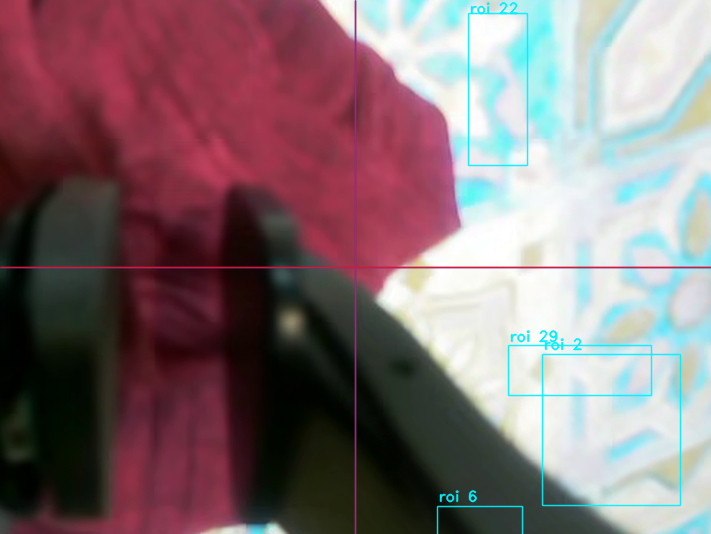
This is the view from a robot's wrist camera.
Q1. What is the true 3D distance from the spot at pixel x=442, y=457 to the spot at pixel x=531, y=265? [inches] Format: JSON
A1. {"value_in": 6.0}

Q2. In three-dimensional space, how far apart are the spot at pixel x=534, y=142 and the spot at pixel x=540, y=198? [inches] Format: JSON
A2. {"value_in": 0.6}

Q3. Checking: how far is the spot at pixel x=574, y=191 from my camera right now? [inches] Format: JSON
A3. {"value_in": 8.6}

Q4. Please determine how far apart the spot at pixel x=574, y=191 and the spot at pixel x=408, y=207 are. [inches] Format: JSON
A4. {"value_in": 2.8}

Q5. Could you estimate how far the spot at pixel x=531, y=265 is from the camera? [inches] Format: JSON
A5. {"value_in": 8.6}

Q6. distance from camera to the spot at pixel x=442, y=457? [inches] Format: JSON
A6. {"value_in": 2.8}

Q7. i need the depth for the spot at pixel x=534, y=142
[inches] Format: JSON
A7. {"value_in": 8.1}

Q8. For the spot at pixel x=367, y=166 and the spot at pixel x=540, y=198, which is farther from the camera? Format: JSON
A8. {"value": "spot at pixel x=540, y=198"}

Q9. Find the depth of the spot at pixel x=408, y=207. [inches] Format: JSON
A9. {"value_in": 6.3}

